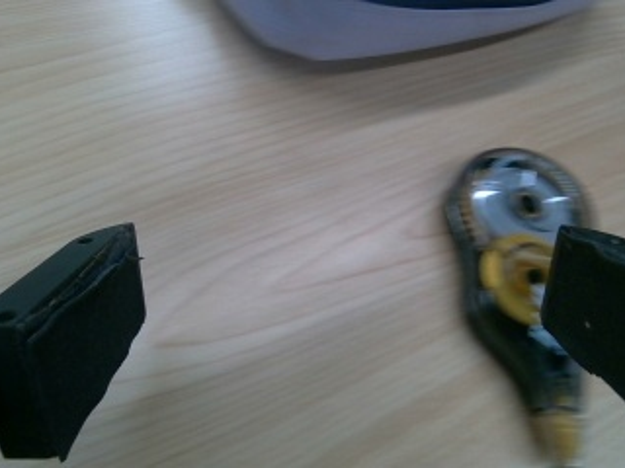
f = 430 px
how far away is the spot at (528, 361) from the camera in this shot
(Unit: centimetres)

Maybe 12.3 centimetres.

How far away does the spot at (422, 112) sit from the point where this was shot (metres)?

Around 0.181 metres.

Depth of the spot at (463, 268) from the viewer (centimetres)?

It's roughly 14.1 centimetres from the lens.

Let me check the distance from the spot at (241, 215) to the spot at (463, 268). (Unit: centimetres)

My estimate is 7.6 centimetres.

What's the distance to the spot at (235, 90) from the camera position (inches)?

About 6.6 inches from the camera.

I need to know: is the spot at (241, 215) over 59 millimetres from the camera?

Yep

